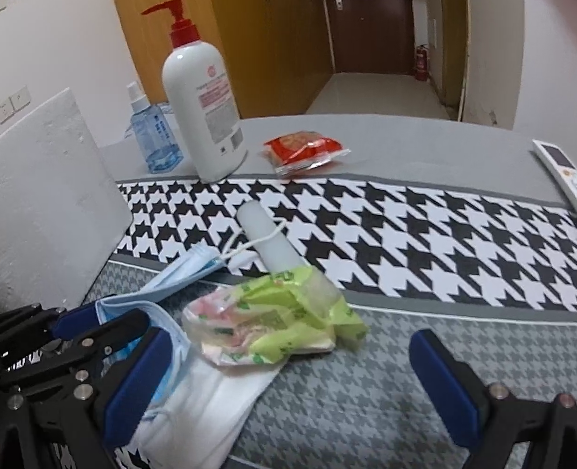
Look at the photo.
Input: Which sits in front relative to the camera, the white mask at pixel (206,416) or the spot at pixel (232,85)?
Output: The white mask at pixel (206,416)
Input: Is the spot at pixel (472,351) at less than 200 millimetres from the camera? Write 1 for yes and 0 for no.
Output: 1
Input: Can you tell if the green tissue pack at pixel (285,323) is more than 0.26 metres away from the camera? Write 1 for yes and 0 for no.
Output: 0
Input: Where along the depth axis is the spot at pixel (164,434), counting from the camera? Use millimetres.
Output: 112 millimetres
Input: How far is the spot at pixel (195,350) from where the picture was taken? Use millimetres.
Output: 149 millimetres
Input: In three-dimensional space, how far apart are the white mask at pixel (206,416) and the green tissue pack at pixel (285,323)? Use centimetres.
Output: 7 centimetres
